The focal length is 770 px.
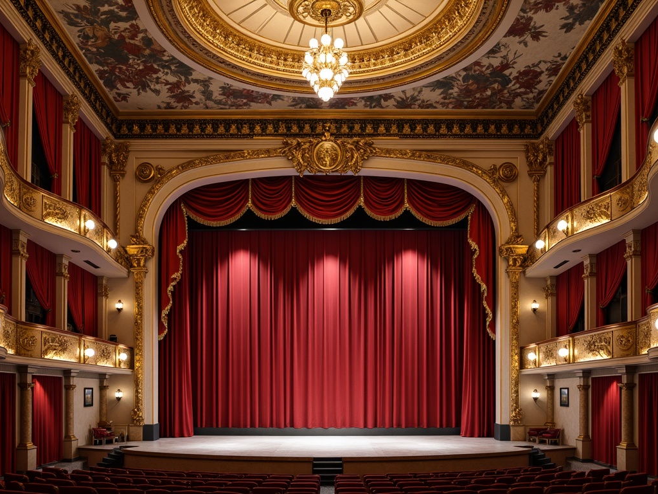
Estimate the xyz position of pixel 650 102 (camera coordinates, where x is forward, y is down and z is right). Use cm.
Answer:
(1366, -255, 568)

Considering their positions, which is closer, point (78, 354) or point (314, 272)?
point (78, 354)

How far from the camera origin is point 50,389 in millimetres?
16475

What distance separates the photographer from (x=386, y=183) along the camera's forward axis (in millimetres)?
21616

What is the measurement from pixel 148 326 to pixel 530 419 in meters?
10.3

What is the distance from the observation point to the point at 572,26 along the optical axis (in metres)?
15.7

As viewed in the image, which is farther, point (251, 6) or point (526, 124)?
point (526, 124)

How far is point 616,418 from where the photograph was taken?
15.6 m

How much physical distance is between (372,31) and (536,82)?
14.3 ft

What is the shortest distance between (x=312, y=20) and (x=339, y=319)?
9.79m

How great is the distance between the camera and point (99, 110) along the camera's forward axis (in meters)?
19.1

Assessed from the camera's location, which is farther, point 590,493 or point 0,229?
point 0,229

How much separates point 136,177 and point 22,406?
773 centimetres

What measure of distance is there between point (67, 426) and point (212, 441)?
4.25m

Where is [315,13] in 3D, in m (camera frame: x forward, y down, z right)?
(15.91, -4.81, -0.27)

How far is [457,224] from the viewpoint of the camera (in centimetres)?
2316

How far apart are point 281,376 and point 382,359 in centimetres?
305

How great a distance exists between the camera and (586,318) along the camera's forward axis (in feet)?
55.5

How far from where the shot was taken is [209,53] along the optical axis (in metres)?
17.2

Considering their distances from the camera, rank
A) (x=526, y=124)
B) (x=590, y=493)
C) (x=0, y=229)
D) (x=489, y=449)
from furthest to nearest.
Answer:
(x=526, y=124) > (x=489, y=449) > (x=0, y=229) > (x=590, y=493)

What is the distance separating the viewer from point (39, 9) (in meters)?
14.6

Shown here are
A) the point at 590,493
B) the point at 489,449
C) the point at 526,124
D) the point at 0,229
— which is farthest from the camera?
the point at 526,124

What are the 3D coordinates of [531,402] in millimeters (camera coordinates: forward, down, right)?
(20085, 4046, 5246)
